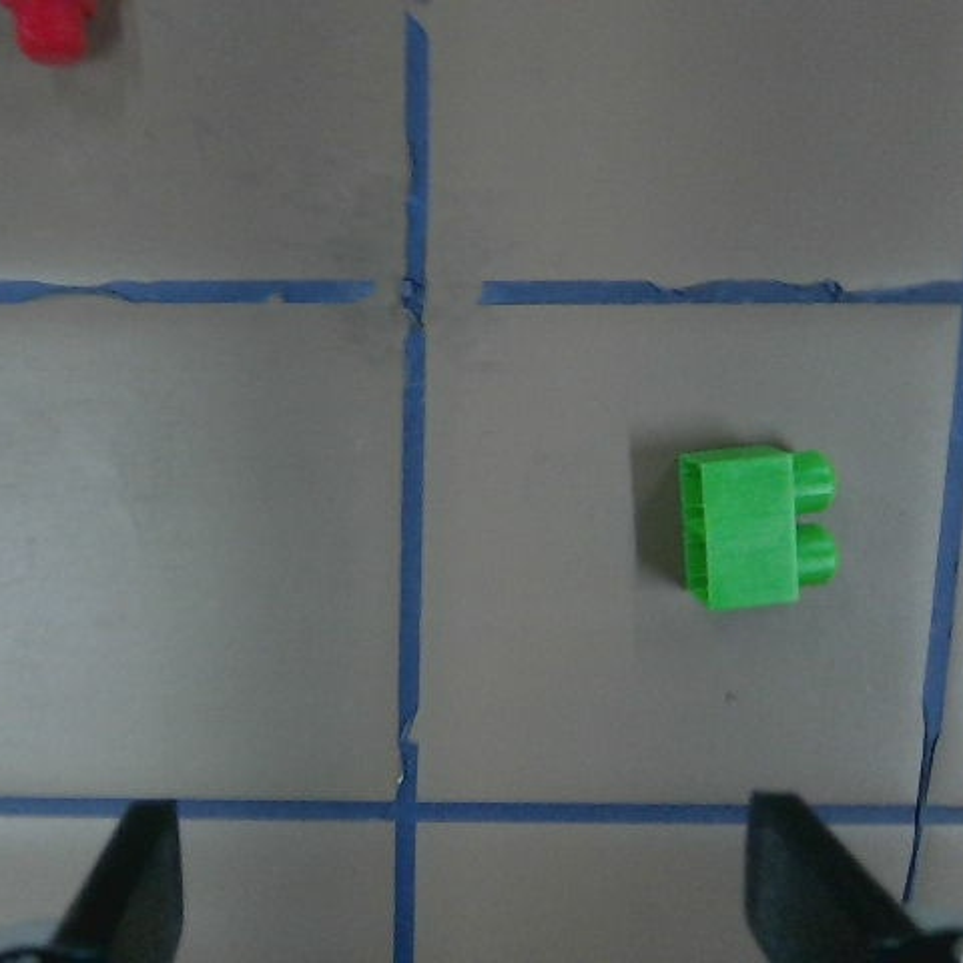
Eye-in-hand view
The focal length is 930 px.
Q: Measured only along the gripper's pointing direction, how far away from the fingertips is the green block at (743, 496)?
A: Approximately 23.2 cm.
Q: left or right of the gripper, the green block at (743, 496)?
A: Confirmed: right.
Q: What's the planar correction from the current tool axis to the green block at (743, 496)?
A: Move the gripper 13.4 cm to the right and 2.6 cm up.
